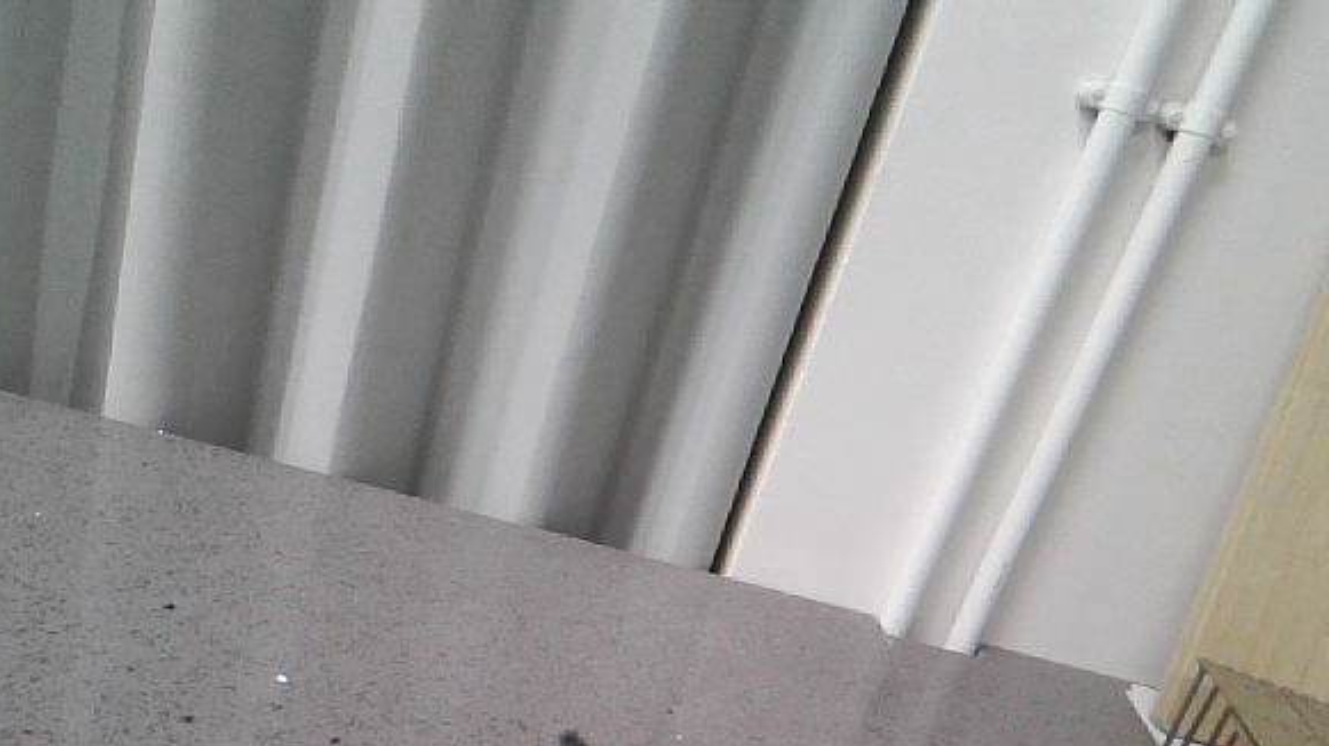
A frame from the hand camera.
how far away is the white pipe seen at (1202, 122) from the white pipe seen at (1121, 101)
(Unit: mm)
47 millimetres.

